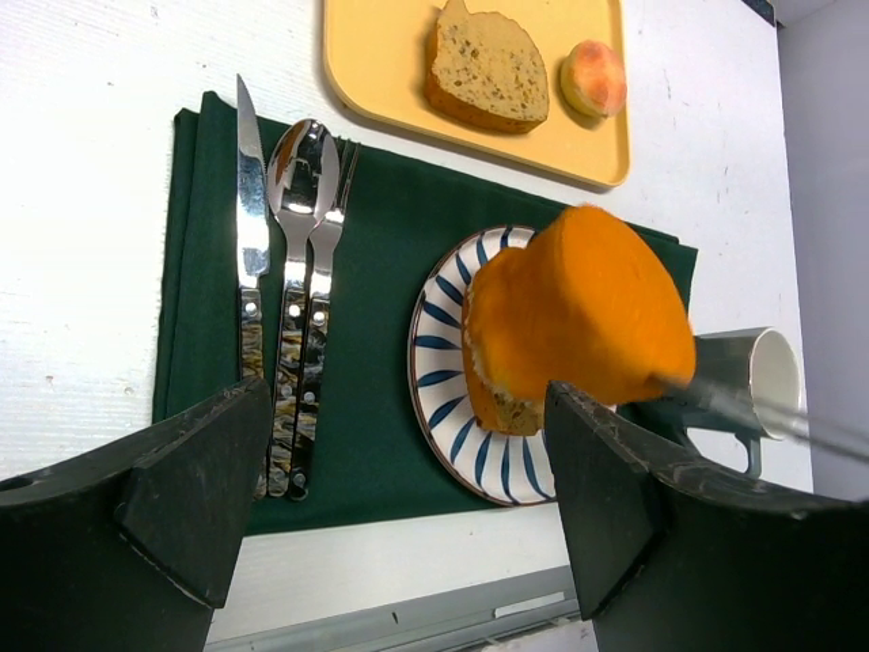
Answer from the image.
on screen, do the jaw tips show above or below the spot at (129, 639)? Above
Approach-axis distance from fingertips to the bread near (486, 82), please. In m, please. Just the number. 0.308
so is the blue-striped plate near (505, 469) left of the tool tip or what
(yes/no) No
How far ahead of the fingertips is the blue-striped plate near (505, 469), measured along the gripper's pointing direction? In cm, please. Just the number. 8.2
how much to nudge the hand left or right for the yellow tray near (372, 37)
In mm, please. left: 33
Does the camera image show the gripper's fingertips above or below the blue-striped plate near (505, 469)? Above
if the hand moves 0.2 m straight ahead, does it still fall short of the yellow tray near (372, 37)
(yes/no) Yes
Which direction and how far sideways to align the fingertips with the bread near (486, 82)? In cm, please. right: 4.9
